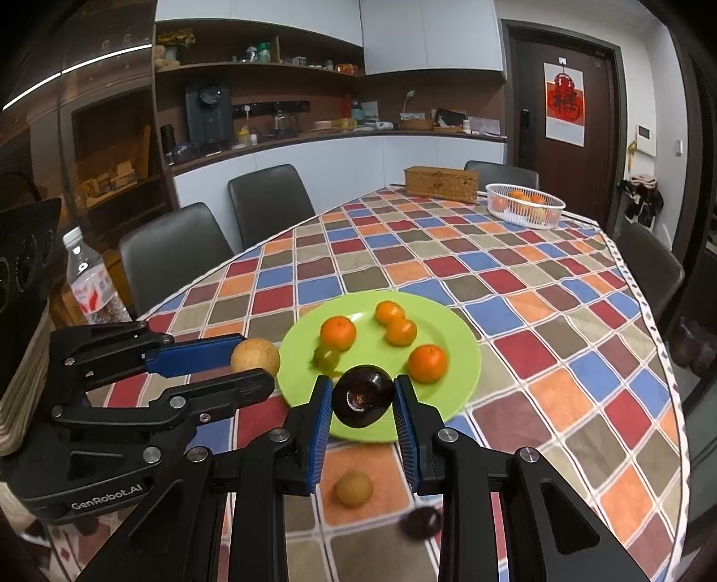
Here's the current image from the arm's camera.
What distance is there between the glossy dark plum at pixel column 362, row 396 and the spot at column 482, row 453 in centimeters? Use a full sentence.
Answer:
As the crow flies, the glossy dark plum at pixel column 362, row 396 to the spot at column 482, row 453 is 5.8 cm.
Can you see whether the spot at column 237, row 133 or the glossy dark plum at pixel column 362, row 396 is farther from the camera? Use a full sentence.
Answer:
Depth comparison of the spot at column 237, row 133 and the glossy dark plum at pixel column 362, row 396: the farther is the spot at column 237, row 133.
The spot at column 292, row 357 is how far from the spot at column 237, row 133 in centimeters? Use a full sentence.
Answer:
The distance of the spot at column 237, row 133 from the spot at column 292, row 357 is about 154.7 cm.
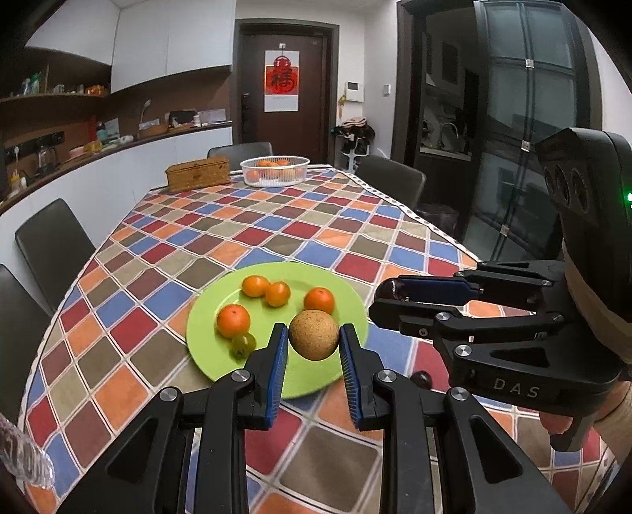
What distance is there between the spot at column 163, row 274 and the round tan-brown fruit at pixel column 313, row 335 in centimeters? Use a full sentence.
Answer:
As the crow flies, the spot at column 163, row 274 to the round tan-brown fruit at pixel column 313, row 335 is 37.1 cm.
Can you see whether the round tan-brown fruit at pixel column 313, row 335 or the round lime-green plate at pixel column 221, row 355 is farther from the camera? Use a full sentence.
Answer:
Depth comparison of the round tan-brown fruit at pixel column 313, row 335 and the round lime-green plate at pixel column 221, row 355: the farther is the round lime-green plate.
The spot at column 308, row 412 is how far from the spot at column 491, row 366 in centimeters? Use a full sentence.
Answer:
The distance of the spot at column 491, row 366 from the spot at column 308, row 412 is about 18.3 cm.
